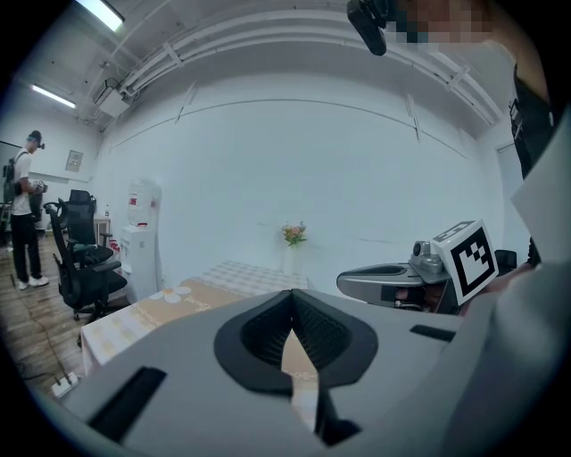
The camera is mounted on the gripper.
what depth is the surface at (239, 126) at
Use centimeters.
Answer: 96.7 cm
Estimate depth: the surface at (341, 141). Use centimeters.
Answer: 86.7 cm
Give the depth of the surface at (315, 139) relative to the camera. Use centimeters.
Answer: 89.0 cm
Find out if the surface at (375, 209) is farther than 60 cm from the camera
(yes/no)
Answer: yes
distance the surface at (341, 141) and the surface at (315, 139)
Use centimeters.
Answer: 19.3 cm
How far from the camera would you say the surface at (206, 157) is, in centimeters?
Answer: 100.4 cm
